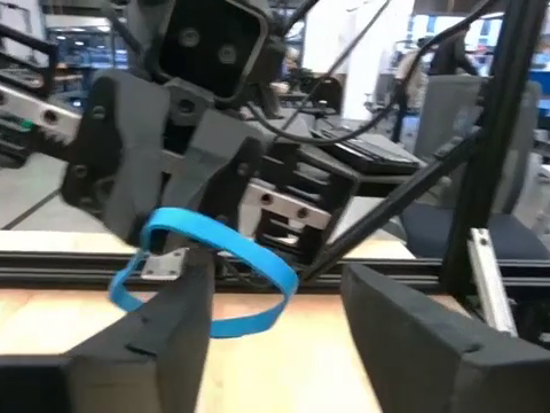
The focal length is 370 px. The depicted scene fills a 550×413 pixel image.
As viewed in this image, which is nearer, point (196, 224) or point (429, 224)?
point (196, 224)

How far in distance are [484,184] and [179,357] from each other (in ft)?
1.662

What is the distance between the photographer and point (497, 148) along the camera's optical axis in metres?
0.470

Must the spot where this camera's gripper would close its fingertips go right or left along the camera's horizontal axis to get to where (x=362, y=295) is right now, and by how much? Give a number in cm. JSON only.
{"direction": "right", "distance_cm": 2.1}

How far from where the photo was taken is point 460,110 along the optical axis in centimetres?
156.8

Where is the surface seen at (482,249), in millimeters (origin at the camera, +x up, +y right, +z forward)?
(-56, 270, 504)

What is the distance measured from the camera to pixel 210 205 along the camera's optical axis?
15.9 centimetres

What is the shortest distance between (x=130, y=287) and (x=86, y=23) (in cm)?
508.8

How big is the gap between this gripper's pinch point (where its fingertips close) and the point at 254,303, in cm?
39.3

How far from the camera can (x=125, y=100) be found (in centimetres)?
13.4

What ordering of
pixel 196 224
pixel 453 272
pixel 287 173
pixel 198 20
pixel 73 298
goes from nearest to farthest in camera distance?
pixel 196 224 < pixel 198 20 < pixel 287 173 < pixel 73 298 < pixel 453 272

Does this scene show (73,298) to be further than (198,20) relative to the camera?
Yes

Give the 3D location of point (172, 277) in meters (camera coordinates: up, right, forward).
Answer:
(-0.095, -0.139, 0.492)

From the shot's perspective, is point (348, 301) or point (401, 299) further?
point (348, 301)

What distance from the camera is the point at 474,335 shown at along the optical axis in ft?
0.218

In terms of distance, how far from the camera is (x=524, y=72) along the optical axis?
443 mm

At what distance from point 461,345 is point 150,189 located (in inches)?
3.50

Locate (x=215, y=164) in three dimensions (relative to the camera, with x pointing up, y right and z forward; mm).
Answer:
(16, -23, 141)

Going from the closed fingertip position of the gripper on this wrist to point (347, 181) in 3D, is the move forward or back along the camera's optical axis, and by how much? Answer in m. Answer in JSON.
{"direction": "forward", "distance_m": 0.085}

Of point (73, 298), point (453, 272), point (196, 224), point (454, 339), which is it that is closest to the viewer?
point (454, 339)

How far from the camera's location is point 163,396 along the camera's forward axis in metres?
0.061

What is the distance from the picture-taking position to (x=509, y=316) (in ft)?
1.538

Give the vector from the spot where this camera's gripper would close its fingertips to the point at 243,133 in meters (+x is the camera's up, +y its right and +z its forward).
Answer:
(0.051, -0.015, 0.046)

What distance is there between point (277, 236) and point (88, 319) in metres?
0.337

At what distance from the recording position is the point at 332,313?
0.482m

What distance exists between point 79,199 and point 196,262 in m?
0.363

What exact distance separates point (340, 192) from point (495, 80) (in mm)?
362
